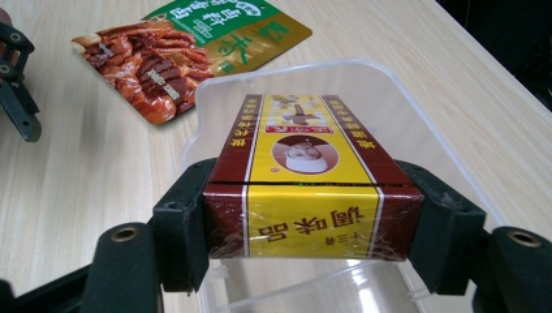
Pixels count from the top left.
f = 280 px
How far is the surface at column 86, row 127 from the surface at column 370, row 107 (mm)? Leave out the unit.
247
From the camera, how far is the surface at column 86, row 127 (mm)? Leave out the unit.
257
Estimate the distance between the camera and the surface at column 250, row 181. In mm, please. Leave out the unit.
76
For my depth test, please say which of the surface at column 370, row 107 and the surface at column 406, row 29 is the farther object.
surface at column 406, row 29
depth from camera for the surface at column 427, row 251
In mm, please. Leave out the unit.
73
